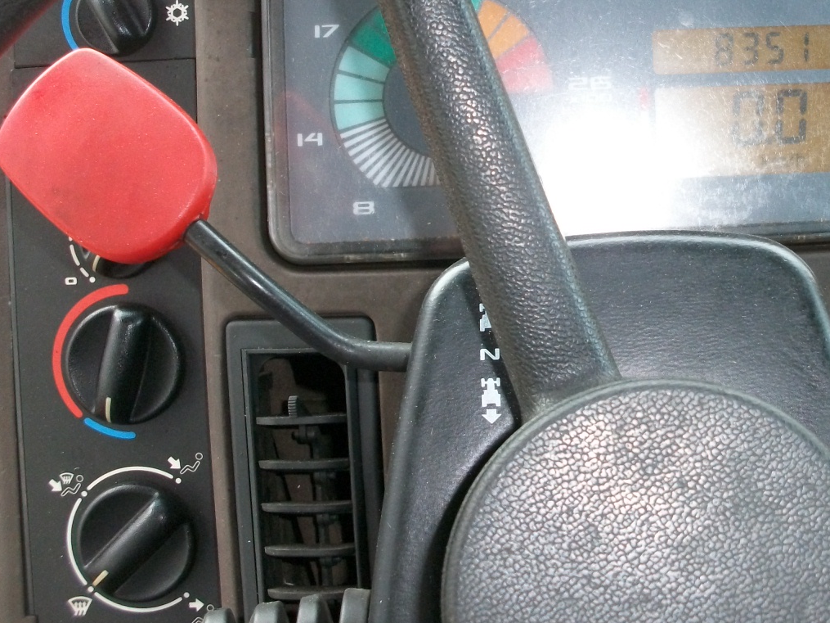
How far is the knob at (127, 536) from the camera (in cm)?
44.6
